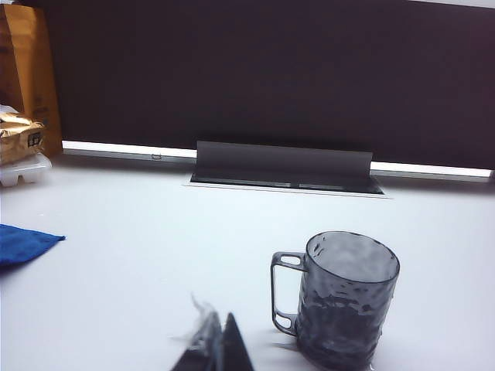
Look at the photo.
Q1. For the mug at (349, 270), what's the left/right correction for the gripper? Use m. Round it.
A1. 0.10 metres to the right to line up with the mug at (349, 270).

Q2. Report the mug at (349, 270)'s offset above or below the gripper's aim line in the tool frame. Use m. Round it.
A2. The gripper's vertical error to the mug at (349, 270), expressed in its own frame, is 0.16 metres down.

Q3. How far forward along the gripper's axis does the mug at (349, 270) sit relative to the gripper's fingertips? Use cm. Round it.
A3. 20 centimetres ahead.

